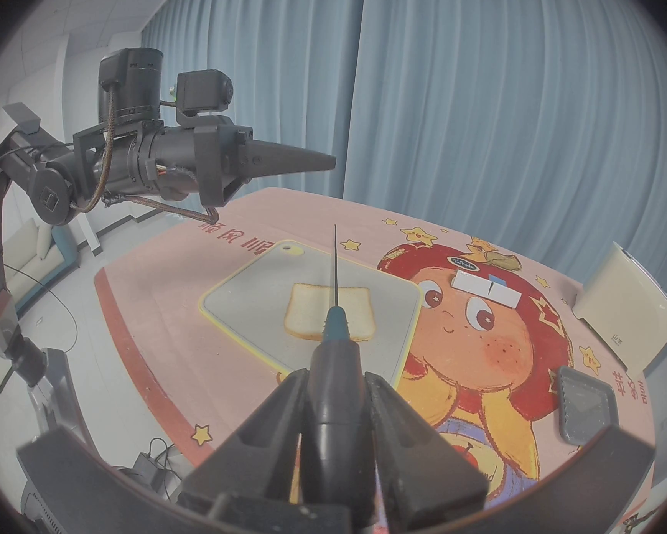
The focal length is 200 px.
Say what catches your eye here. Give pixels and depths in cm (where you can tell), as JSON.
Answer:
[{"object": "small dark plate", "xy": [585, 403]}, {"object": "knife", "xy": [333, 334], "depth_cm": 8.5}, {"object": "bread", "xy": [308, 310], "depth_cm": 22.0}, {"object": "toaster", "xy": [626, 308]}]

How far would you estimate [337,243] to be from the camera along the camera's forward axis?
1.212 ft

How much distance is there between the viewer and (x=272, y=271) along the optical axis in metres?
0.289

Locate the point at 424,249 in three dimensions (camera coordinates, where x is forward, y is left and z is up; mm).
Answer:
(370, -179, 34)

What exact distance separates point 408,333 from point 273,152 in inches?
8.69

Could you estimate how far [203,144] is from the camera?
0.090 m

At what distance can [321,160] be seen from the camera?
0.149m

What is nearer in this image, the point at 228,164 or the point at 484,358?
the point at 228,164

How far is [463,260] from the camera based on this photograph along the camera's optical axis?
34.9 centimetres

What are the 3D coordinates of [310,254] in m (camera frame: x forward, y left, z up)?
(0.328, 0.039, 0.020)

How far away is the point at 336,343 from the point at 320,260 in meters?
0.243

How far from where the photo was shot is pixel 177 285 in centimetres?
25.5

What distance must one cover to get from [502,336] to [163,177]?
0.393 m

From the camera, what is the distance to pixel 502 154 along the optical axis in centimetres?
61.4

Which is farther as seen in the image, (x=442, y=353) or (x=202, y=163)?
(x=442, y=353)

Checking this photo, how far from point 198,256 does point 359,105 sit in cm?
92.1

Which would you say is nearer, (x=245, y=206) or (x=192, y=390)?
(x=192, y=390)

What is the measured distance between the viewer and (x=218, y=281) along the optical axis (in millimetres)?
267
